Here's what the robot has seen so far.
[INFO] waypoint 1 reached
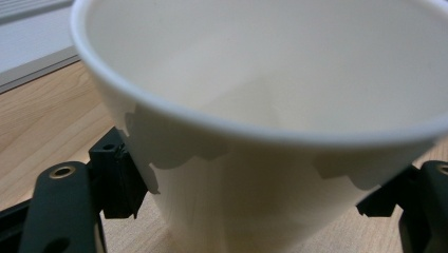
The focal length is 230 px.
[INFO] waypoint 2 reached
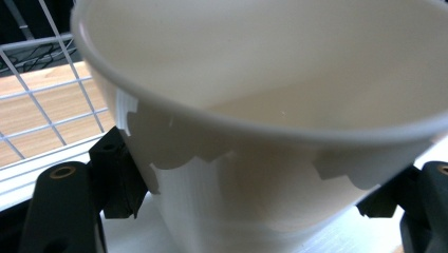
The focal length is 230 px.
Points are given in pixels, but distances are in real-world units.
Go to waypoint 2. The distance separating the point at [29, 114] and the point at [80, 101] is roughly 3.9 cm.
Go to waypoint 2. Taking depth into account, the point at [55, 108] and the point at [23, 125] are 2.6 cm apart.
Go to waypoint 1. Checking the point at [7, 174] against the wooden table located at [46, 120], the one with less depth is the point at [7, 174].
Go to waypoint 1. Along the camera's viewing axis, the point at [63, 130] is 14.9 cm out.
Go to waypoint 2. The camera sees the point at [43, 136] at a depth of 17.5 cm.
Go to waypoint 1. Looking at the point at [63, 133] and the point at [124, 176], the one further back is the point at [63, 133].
